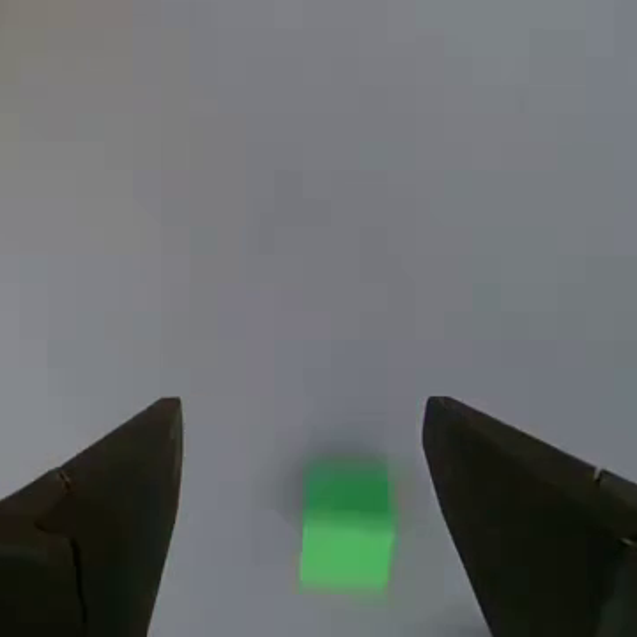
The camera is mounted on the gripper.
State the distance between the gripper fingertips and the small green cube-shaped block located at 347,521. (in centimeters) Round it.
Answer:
10 centimeters
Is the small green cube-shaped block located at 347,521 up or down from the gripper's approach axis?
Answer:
down
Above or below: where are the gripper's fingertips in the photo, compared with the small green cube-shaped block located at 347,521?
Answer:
above
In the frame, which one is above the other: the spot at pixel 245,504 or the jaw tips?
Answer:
the jaw tips
